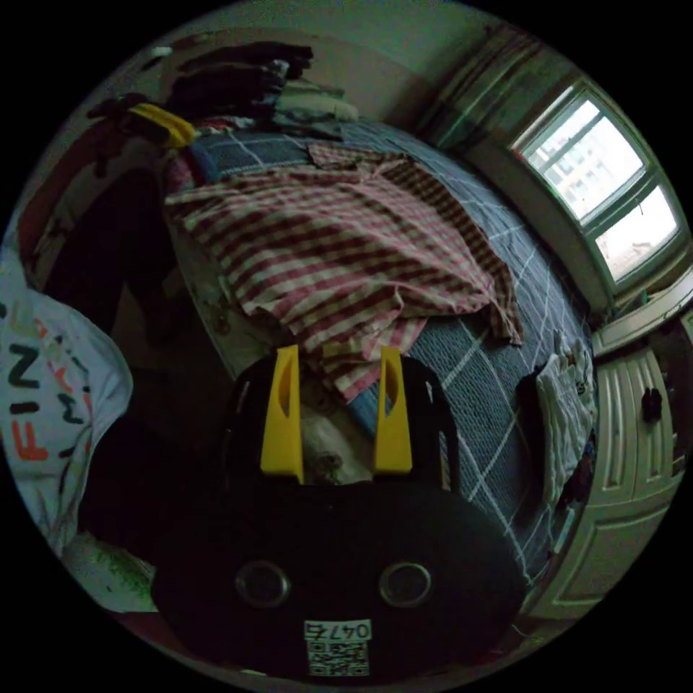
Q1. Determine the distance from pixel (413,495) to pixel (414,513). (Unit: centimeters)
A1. 0.5cm

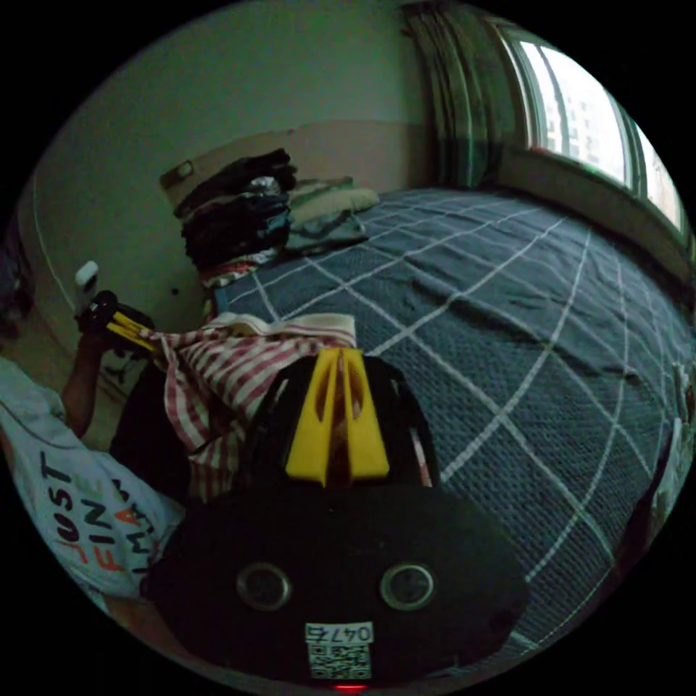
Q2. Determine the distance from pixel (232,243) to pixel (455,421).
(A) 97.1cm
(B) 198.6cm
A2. A

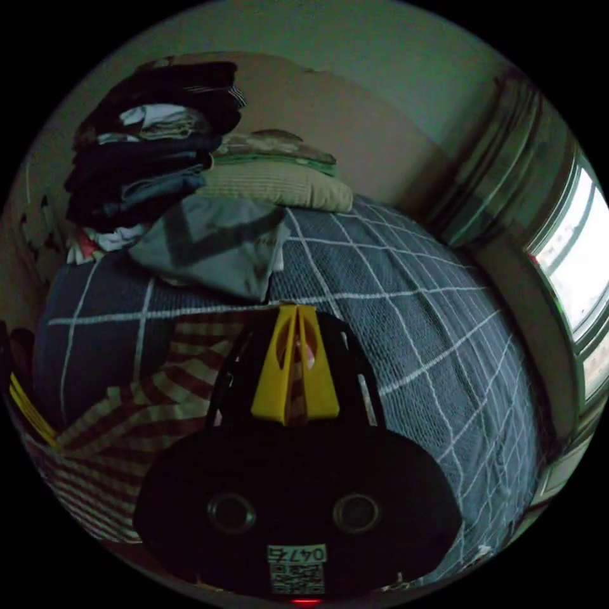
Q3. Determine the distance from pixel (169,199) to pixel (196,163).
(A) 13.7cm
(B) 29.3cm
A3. A

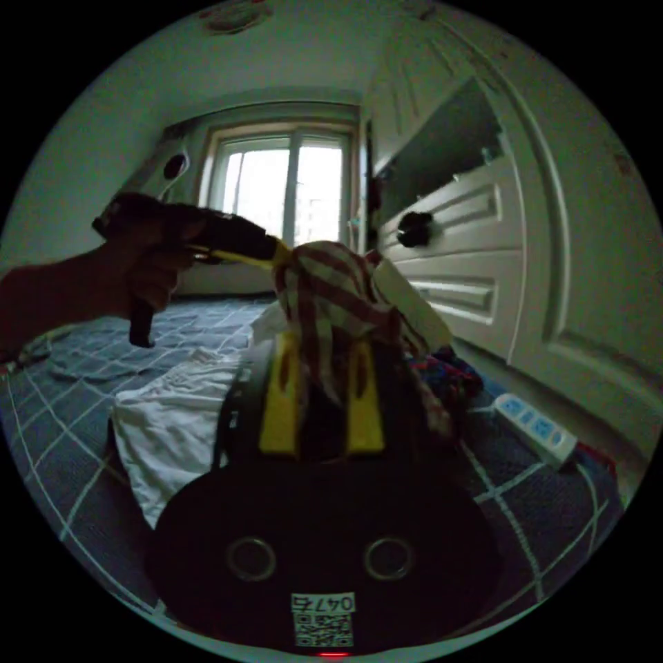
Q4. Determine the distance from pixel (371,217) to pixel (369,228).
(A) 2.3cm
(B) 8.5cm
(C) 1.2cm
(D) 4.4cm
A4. B

